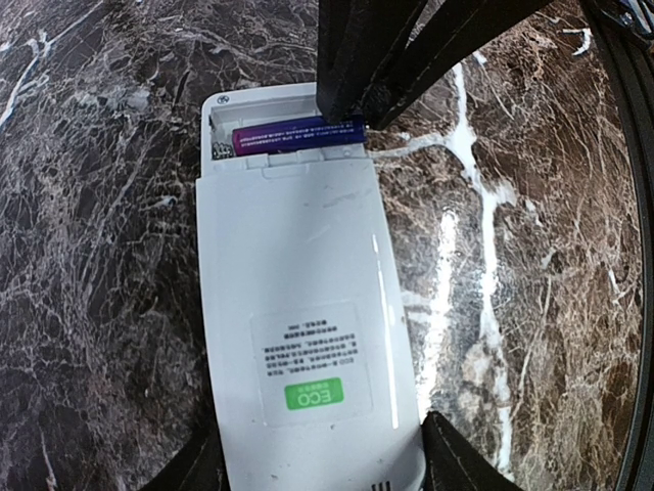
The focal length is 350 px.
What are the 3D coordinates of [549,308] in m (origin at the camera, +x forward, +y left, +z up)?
(0.113, -0.088, -0.024)

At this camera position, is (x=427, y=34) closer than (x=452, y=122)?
Yes

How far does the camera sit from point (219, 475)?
84 mm

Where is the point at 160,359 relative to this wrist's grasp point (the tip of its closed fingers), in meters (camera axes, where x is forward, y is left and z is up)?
(0.008, 0.053, 0.018)

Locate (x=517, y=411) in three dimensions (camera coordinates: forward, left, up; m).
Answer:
(0.103, -0.072, -0.059)

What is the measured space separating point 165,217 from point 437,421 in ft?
0.350

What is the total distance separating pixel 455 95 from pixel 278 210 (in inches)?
3.78

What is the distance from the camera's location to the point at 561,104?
140 mm

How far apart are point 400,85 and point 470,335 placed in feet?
0.270

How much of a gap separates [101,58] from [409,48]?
141 millimetres

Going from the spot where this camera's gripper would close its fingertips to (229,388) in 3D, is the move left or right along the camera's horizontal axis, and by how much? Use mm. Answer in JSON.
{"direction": "left", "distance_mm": 25}

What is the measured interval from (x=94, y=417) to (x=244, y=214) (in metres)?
0.087

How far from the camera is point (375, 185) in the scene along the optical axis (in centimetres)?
10.1

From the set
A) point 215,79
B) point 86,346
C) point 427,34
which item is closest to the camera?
point 427,34

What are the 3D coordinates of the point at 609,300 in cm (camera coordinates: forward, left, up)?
(11.6, -12.8, -2.3)

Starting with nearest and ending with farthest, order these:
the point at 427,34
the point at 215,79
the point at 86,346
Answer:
the point at 427,34, the point at 86,346, the point at 215,79

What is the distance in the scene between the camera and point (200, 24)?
136 mm

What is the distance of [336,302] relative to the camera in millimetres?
91

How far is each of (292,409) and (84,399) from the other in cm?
7.5

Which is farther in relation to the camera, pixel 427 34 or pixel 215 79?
pixel 215 79

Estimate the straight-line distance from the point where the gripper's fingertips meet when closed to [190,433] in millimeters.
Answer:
43

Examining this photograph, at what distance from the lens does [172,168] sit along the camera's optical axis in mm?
117

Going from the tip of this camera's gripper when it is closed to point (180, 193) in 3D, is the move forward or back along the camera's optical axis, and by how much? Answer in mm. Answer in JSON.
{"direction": "forward", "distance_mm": 22}

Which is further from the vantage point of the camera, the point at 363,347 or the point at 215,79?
the point at 215,79

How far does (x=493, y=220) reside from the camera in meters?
0.120

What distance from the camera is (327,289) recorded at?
0.092 m

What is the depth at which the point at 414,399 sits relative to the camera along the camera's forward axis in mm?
86
